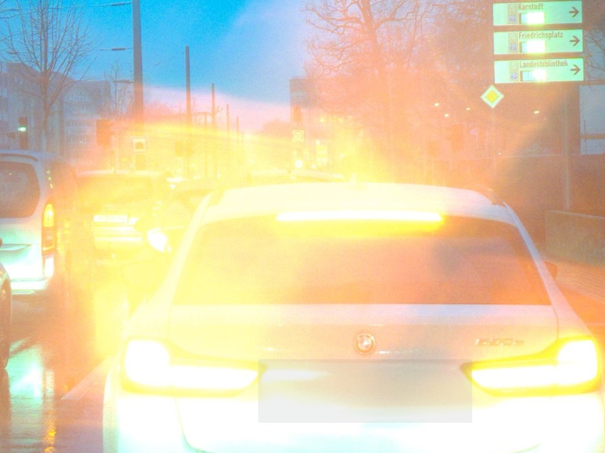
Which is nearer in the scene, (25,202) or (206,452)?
(206,452)

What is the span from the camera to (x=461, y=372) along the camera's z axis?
5.89 m

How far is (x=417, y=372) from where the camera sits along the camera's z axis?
5.89 m

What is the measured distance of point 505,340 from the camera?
5911 mm

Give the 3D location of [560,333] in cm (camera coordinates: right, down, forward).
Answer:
(84, 35, 593)

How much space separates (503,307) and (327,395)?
636 mm

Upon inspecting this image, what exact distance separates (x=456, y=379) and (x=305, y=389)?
0.49m

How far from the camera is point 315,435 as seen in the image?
19.4 feet

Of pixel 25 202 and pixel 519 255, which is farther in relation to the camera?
pixel 25 202

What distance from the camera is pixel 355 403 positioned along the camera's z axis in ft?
19.4

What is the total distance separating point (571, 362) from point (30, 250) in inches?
521

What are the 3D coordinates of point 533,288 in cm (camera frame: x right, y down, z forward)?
(76, 20, 596)

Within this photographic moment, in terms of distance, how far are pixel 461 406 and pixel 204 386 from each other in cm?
84

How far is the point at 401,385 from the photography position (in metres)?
5.92

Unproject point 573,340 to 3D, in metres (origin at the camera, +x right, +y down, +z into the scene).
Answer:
(0.89, 0.37, 5.94)

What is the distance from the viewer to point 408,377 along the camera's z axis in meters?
5.92

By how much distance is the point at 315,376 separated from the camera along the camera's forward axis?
19.4 feet

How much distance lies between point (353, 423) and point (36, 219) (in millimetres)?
13025

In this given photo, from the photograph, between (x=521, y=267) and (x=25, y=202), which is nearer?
(x=521, y=267)

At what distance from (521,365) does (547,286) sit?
27 cm

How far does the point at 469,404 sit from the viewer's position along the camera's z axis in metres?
5.91
